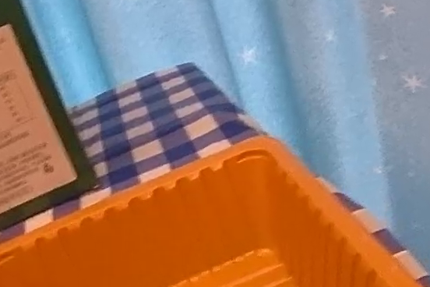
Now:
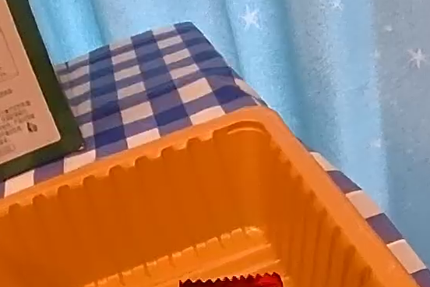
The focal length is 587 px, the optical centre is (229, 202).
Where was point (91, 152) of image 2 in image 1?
[106, 189]
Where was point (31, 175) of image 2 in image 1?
[50, 214]
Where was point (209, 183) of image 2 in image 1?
[221, 209]
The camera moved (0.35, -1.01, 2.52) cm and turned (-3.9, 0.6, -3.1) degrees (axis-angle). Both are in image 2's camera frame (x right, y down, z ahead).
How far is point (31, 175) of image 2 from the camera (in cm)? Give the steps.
Same point in image 1: (50, 214)
Lens distortion: too large to triangulate
Depth by eye ≈ 47.3 cm
